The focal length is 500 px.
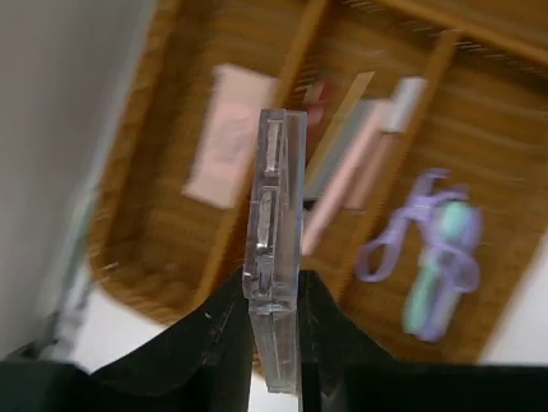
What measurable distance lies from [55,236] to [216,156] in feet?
0.635

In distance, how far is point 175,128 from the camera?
405mm

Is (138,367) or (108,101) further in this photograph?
(108,101)

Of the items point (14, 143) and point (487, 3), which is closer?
point (487, 3)

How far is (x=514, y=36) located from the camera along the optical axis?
0.335 metres

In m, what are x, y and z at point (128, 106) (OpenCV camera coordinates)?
(-0.105, -0.072, 0.367)

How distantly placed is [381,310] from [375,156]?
4.70 inches

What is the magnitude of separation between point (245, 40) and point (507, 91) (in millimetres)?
196

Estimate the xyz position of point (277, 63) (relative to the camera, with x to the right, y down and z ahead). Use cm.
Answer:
(0.3, -10.8, 38.3)

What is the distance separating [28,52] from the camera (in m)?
0.375

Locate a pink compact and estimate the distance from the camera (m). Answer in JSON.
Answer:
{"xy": [228, 135], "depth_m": 0.386}

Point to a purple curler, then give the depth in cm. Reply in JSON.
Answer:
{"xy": [432, 253], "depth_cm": 36.0}

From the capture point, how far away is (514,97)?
0.343 m

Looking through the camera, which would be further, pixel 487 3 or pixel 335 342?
pixel 487 3

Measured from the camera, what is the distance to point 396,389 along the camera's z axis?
0.033 metres

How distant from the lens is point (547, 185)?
0.995 feet

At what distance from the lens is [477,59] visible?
1.110 ft

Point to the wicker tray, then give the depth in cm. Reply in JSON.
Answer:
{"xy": [152, 180], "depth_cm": 41.2}

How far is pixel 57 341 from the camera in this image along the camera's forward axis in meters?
0.494

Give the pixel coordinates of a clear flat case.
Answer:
(278, 195)

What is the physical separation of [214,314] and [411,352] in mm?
315
